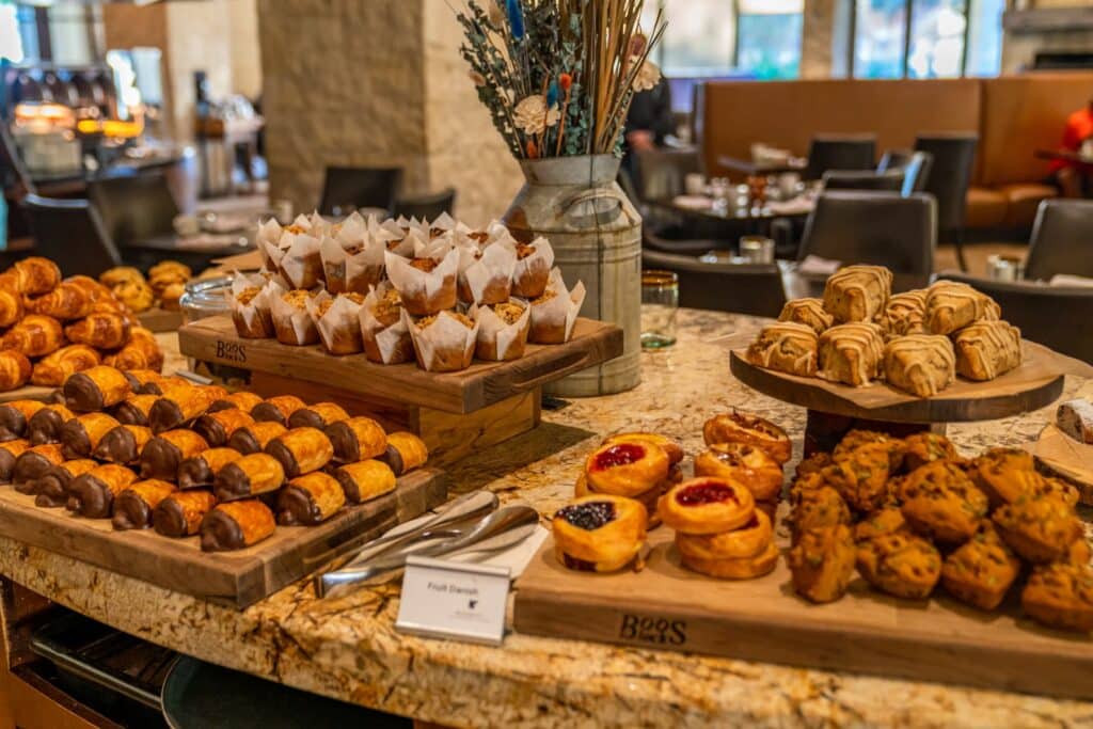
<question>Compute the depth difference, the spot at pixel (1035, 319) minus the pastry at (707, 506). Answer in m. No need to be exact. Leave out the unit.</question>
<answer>1.1</answer>
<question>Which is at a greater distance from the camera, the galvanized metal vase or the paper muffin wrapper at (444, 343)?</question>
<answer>galvanized metal vase</answer>
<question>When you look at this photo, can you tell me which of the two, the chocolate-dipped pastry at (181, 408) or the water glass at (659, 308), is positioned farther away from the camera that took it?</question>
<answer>water glass</answer>
